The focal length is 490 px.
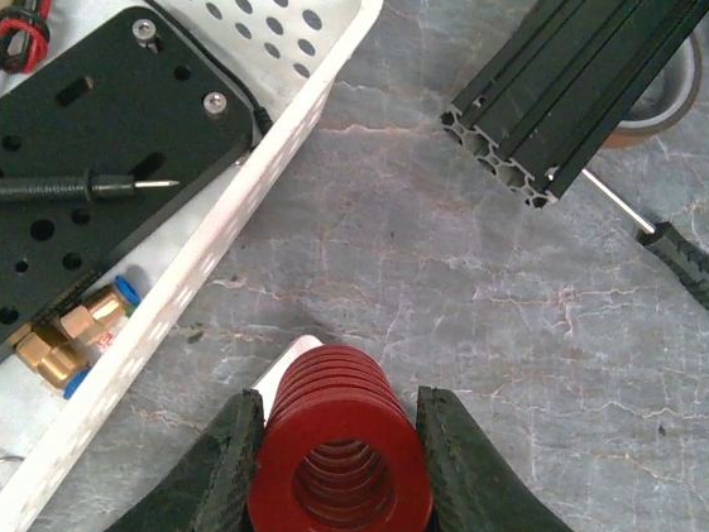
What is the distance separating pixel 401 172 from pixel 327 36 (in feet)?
0.24

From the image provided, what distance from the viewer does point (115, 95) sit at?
0.19 metres

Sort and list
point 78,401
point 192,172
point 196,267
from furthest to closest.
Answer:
point 192,172 > point 196,267 > point 78,401

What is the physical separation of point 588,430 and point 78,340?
0.22 meters

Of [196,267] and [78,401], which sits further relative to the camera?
[196,267]

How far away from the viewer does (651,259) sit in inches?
9.63

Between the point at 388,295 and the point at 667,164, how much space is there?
16.5 cm

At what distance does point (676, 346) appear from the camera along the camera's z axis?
0.24 meters

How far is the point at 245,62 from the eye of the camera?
0.23 meters

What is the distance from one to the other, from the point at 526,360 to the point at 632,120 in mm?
130

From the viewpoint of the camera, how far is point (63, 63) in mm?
186

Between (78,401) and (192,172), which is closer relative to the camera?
(78,401)

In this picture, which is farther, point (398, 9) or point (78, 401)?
point (398, 9)

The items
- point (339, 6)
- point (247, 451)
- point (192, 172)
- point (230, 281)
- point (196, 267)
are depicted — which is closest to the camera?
point (247, 451)

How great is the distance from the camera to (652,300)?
0.789 ft

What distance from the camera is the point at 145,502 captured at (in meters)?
0.06

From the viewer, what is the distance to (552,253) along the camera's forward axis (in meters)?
0.24

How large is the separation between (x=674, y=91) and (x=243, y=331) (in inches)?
9.50

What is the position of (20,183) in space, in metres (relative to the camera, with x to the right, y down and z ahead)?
(-0.117, -0.029, 0.169)

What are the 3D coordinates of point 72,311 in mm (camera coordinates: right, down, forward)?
(-108, 17, 185)

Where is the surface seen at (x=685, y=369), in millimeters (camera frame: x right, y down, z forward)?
(159, 50, 237)

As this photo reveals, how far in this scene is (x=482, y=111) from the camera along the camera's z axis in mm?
209

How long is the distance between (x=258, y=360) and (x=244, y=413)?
126 mm
